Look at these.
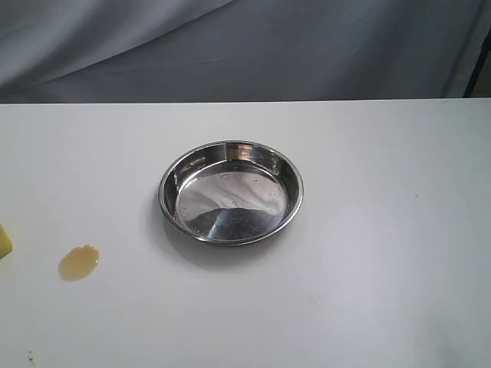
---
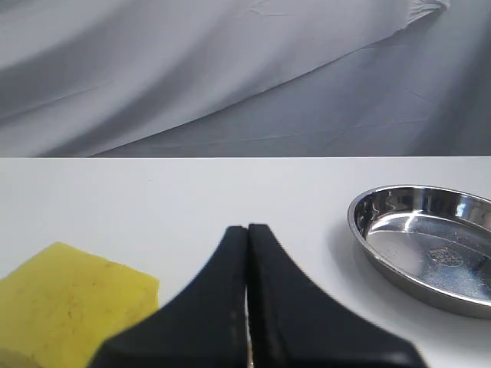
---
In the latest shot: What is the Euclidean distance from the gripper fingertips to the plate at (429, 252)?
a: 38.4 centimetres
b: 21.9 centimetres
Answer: a
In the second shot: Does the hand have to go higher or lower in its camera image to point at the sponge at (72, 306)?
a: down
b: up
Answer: a
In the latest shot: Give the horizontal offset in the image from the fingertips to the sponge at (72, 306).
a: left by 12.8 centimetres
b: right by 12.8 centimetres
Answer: a
